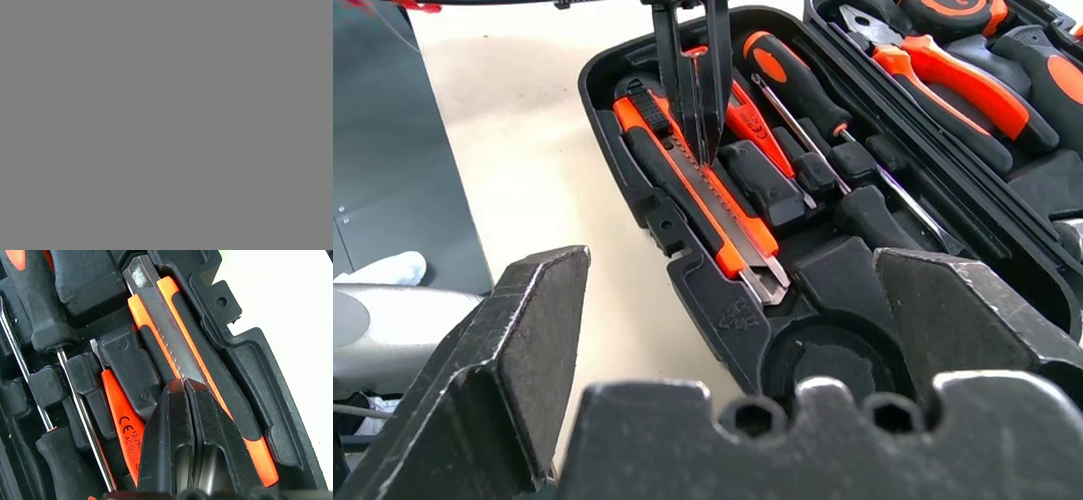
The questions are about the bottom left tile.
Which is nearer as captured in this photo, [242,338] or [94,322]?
[242,338]

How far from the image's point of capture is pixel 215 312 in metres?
0.097

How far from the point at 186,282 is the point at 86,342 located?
0.215 ft

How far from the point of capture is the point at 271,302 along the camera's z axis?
110 mm

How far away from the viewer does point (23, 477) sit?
105mm

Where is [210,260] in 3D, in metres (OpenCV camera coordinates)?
(0.022, -0.056, 0.099)

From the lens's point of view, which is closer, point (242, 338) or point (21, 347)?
point (242, 338)

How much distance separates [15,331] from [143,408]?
8.9 centimetres

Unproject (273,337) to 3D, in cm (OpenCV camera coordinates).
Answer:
(5.8, -2.1, 11.0)

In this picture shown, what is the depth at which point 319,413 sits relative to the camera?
105 millimetres

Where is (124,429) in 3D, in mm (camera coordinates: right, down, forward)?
(-21, 27, 105)

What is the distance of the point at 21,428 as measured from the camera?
11.1 centimetres

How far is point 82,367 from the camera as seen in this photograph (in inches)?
4.16

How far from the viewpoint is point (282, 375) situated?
0.093 m

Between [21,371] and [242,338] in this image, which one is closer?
[242,338]

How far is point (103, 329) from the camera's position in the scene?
4.77 inches

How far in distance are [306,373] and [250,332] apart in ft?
0.132

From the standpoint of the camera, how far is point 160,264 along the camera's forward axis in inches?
4.25

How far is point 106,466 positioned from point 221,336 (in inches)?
3.46

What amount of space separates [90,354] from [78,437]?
45 millimetres

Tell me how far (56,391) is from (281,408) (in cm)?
11.0
